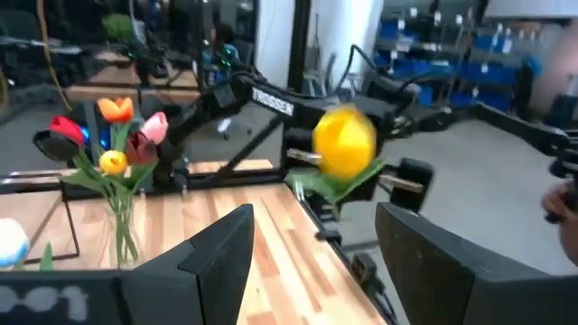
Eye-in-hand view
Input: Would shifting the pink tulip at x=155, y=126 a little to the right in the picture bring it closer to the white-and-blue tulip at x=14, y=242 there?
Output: No
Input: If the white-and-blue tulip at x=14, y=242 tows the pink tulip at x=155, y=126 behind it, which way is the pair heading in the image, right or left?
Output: Left
